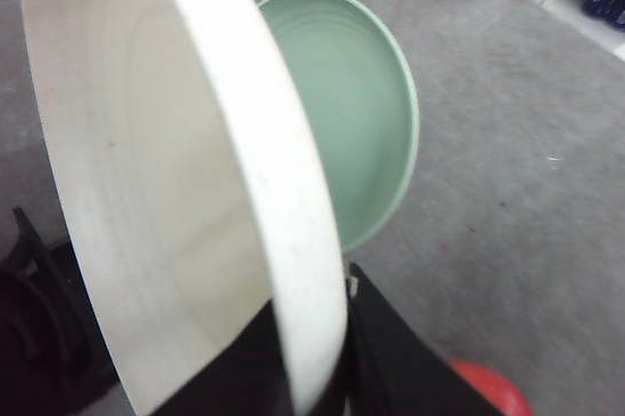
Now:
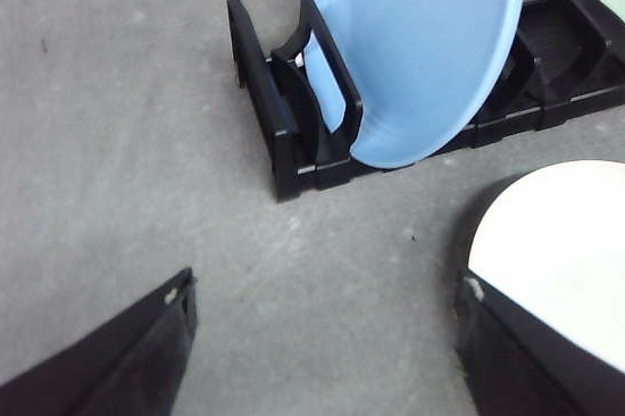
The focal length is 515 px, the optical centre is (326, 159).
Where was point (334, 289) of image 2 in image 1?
out of view
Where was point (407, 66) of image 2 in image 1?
out of view
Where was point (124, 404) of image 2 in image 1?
on the gripper
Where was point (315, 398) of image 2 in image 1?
out of view
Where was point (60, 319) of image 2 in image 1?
out of view
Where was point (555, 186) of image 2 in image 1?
out of view
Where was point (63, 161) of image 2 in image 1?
out of view
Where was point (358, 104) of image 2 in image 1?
out of view
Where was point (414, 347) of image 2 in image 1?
out of view
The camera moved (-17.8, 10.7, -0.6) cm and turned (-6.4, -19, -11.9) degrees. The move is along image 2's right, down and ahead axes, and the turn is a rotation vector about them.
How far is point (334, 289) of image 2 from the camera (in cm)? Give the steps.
Match in image 1: out of view, so can't triangulate
Estimated depth: about 32.4 cm
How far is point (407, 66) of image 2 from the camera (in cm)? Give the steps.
Match in image 1: out of view, so can't triangulate
Estimated depth: about 33.4 cm
